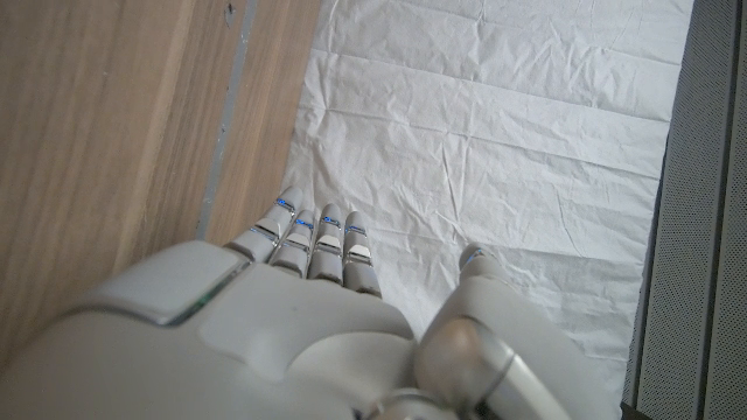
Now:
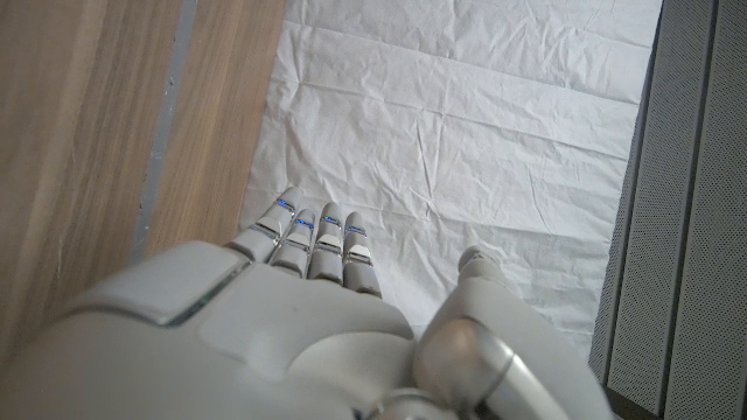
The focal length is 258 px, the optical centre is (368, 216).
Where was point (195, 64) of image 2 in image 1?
[241, 107]
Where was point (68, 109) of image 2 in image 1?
[143, 173]
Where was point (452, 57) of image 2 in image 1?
[476, 80]
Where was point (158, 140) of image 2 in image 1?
[209, 185]
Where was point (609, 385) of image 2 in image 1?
[639, 408]
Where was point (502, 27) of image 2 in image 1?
[527, 49]
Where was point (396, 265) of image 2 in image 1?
[422, 290]
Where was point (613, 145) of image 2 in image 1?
[643, 164]
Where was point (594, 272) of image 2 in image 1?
[628, 295]
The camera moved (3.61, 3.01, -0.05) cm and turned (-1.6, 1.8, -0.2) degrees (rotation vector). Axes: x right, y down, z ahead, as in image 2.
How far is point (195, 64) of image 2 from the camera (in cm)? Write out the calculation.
Match in image 1: (241, 107)
Lens distortion: small, but non-square pixels can throw off triangulation
Depth ≈ 26.3 cm
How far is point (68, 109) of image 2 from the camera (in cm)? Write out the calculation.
Match in image 1: (143, 173)
Lens distortion: small, but non-square pixels can throw off triangulation
Depth ≈ 15.4 cm
